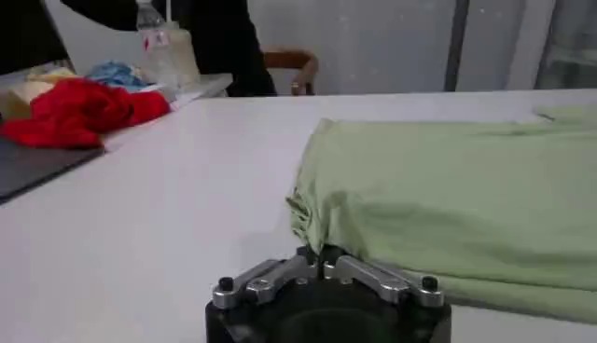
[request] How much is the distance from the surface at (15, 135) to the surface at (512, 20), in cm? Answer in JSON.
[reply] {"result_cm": 201.5}
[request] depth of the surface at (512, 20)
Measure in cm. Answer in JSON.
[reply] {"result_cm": 156.0}
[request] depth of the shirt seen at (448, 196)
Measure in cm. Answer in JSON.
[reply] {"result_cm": 28.9}
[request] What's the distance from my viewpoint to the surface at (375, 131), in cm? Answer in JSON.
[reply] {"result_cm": 42.4}
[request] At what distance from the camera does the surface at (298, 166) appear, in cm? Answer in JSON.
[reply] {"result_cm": 38.8}
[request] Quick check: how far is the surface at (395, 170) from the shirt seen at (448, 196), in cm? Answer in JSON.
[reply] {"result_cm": 6.6}
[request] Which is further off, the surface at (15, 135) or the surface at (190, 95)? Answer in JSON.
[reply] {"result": "surface at (190, 95)"}
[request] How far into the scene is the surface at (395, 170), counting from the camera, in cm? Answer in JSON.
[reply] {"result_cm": 33.9}
